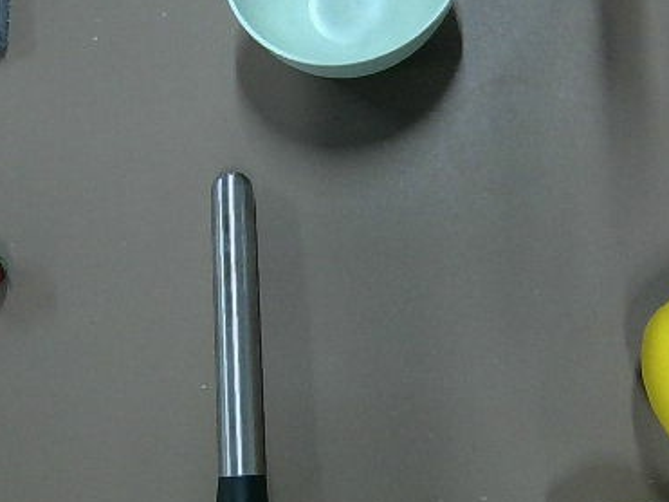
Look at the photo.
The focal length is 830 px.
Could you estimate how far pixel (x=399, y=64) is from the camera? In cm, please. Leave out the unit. 50.1
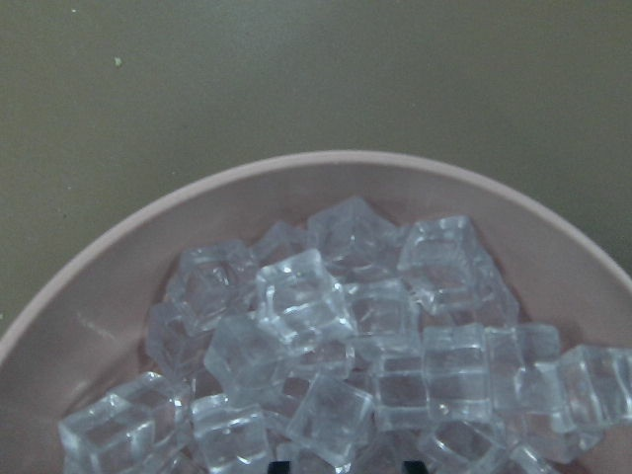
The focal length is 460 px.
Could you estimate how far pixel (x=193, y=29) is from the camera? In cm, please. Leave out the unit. 23.1
